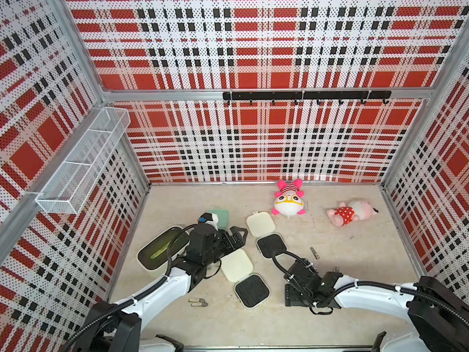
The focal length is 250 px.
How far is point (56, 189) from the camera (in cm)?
68.5
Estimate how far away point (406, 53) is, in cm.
82.9
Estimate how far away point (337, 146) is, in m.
1.133
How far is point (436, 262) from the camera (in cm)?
94.0
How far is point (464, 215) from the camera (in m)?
0.815
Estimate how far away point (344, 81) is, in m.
0.895
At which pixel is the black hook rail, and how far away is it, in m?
(250, 96), 0.893 m
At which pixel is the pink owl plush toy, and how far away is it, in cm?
(288, 201), 106.8 cm
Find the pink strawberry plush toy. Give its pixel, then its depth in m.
(343, 215), 1.031 m
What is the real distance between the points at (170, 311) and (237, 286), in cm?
23.7
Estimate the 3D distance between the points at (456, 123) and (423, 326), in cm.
73.3
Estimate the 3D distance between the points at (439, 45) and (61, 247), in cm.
131.7
